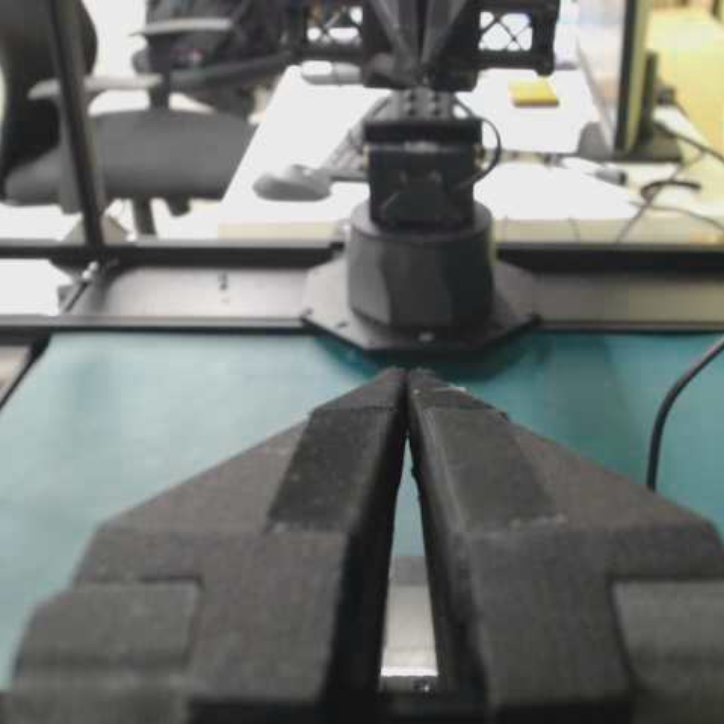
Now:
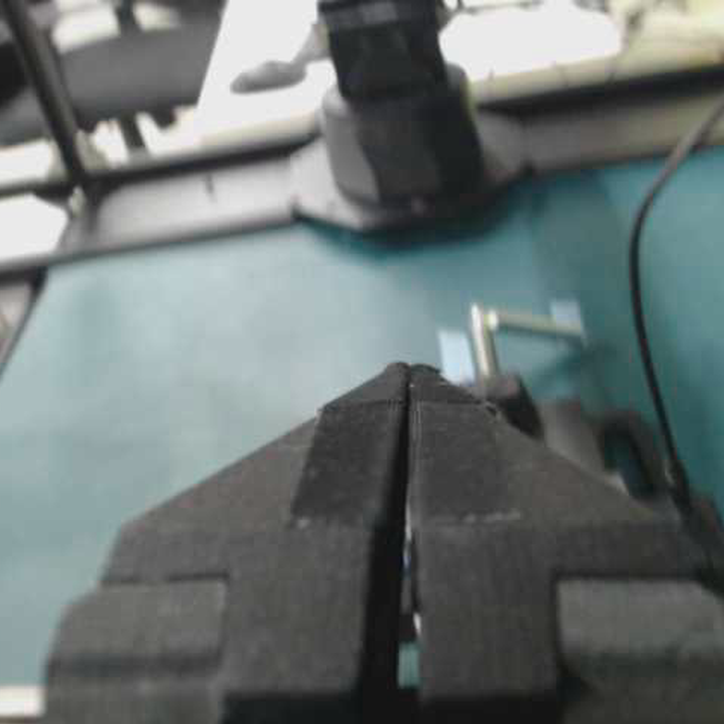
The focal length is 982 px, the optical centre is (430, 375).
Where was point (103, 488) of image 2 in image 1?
[69, 570]
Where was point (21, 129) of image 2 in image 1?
[35, 191]
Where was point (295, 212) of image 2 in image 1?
[305, 322]
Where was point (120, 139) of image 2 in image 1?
[131, 221]
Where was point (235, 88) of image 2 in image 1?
[258, 188]
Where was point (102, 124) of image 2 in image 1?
[117, 202]
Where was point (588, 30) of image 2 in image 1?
[602, 195]
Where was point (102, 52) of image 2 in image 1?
[130, 129]
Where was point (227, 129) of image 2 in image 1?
[248, 229]
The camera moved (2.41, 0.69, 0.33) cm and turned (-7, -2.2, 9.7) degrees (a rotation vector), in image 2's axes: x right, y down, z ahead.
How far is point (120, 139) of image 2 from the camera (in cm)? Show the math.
Same point in image 1: (131, 221)
Lens distortion: small
Without the rotation = (131, 221) rotated by (7, 2.2, -9.7) degrees = (133, 149)
Disparity in x = 133 - 120 = 13 px
Pixels from centre = 133 - 430 = -297 px
Depth = (focal length * move right - pixels from centre * move ahead) / disparity = (982 * 2.41 - (-297) * 0.33) / 13 = (2366.62 - (-98.01)) / 13 = 2464.63 / 13 = 189.6 cm
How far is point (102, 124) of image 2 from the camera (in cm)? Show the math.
Same point in image 1: (117, 202)
Lens distortion: small
Without the rotation = (117, 202) rotated by (7, 2.2, -9.7) degrees = (115, 132)
Disparity in x = 115 - 102 = 13 px
Pixels from centre = 115 - 430 = -315 px
Depth = (focal length * move right - pixels from centre * move ahead) / disparity = (982 * 2.41 - (-315) * 0.33) / 13 = (2366.62 - (-103.95)) / 13 = 2470.57 / 13 = 190.0 cm
